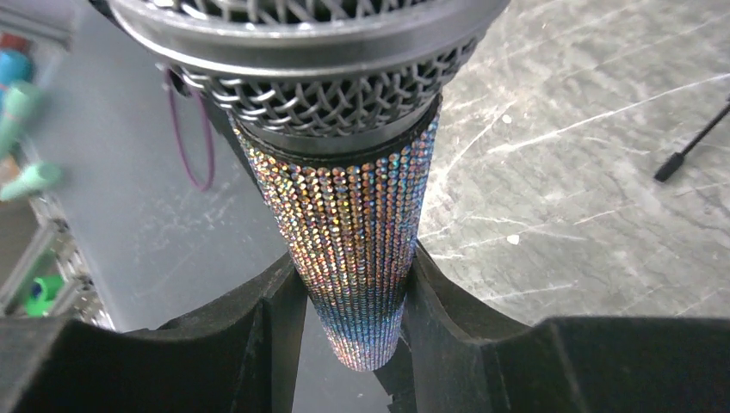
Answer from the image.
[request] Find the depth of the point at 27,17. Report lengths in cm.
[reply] The range from the camera to the point at 27,17 is 61.1 cm.
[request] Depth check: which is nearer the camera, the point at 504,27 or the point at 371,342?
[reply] For the point at 504,27 versus the point at 371,342, closer to the camera is the point at 371,342.
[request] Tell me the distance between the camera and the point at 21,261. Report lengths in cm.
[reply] The range from the camera to the point at 21,261 is 69.1 cm.
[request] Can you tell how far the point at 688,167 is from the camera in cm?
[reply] From where the picture was taken, the point at 688,167 is about 27.3 cm away.
